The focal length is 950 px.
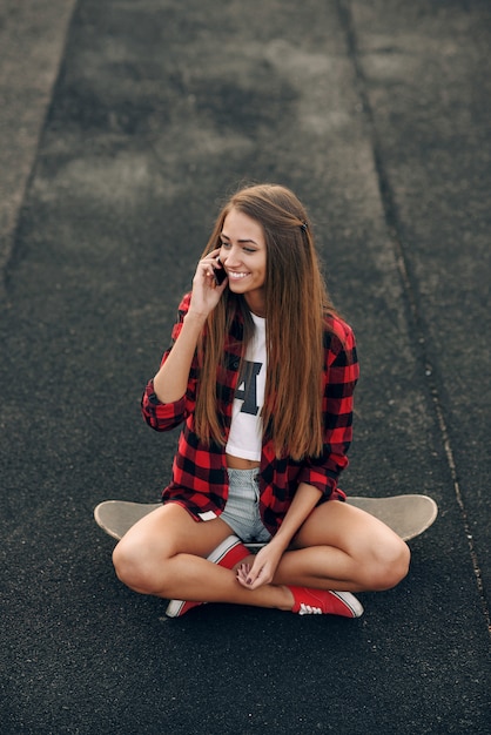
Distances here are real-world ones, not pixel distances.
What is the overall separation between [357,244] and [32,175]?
209cm

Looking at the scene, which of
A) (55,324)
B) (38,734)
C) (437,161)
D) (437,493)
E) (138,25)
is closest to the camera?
(38,734)

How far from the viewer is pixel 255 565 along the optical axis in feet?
10.8

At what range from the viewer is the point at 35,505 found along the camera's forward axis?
153 inches

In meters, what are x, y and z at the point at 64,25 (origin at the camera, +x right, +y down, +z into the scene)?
(-1.47, -2.77, 7.72)

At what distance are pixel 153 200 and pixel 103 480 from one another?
2.27 metres

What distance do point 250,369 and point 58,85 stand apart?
14.1ft

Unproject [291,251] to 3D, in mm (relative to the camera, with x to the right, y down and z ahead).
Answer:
(154, -383, 3158)

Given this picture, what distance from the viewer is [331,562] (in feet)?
11.0

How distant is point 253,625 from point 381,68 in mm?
4959

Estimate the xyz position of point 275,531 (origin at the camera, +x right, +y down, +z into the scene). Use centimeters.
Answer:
(11, 60, 347)

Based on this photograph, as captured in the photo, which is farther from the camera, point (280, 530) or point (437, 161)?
point (437, 161)

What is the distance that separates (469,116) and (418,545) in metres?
3.81

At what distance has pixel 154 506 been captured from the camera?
12.3 ft

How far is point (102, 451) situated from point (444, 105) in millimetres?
3940

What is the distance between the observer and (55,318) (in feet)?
15.9

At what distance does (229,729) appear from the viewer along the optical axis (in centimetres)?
309

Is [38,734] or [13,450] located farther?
[13,450]

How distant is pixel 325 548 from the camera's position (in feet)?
11.1

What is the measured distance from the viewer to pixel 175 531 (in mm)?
3334

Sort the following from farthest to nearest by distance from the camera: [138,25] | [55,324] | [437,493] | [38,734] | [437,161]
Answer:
[138,25]
[437,161]
[55,324]
[437,493]
[38,734]

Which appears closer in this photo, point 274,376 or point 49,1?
point 274,376

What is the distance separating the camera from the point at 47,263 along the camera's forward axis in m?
5.22
